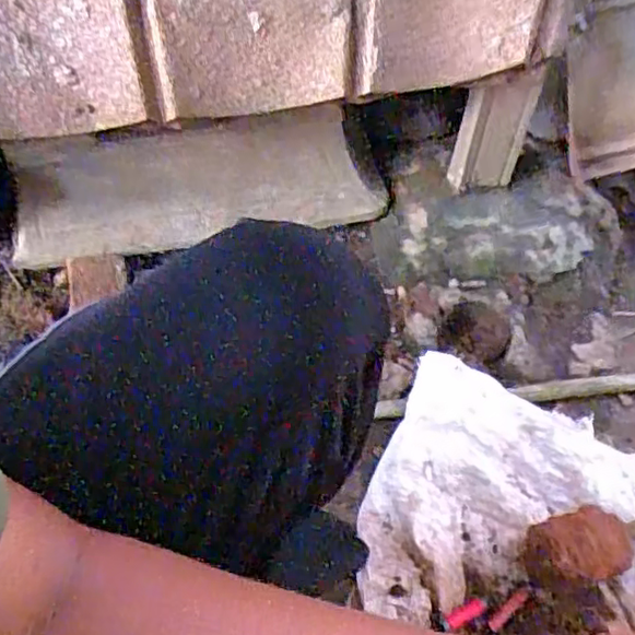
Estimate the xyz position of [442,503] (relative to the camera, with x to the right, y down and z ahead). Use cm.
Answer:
(14.1, 21.2, 78.7)

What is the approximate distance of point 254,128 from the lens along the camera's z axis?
890 mm

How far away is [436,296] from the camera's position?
0.88m

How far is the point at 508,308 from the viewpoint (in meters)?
0.89

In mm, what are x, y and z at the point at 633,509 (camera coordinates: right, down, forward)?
(345, 211, 769)

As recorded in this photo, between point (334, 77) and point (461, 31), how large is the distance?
0.13 m

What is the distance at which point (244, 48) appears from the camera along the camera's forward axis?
25.88 inches

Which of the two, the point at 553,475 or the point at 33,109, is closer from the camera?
the point at 33,109

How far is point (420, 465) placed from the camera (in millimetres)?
793

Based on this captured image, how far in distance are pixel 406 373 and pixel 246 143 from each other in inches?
14.10

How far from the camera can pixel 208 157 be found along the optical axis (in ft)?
3.01

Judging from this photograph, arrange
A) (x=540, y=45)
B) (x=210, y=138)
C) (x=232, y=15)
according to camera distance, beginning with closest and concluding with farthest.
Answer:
(x=232, y=15)
(x=540, y=45)
(x=210, y=138)

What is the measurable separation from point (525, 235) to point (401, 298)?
169mm

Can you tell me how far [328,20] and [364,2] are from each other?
0.04 meters

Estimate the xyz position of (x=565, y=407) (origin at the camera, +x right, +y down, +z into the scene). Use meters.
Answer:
(0.297, 0.108, 0.846)

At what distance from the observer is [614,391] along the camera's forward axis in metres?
0.86

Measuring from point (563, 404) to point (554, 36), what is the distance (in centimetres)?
41.0

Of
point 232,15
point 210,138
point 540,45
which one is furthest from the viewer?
point 210,138

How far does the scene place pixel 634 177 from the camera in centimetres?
99.0

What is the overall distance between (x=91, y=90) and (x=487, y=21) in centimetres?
38.2

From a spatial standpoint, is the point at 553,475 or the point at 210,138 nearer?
the point at 553,475

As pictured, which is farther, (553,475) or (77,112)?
(553,475)

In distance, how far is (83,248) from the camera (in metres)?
0.94
